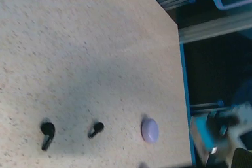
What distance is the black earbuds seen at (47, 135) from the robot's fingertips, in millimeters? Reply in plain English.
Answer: Distance from the fingertips to the black earbuds seen at (47, 135): 225 mm.
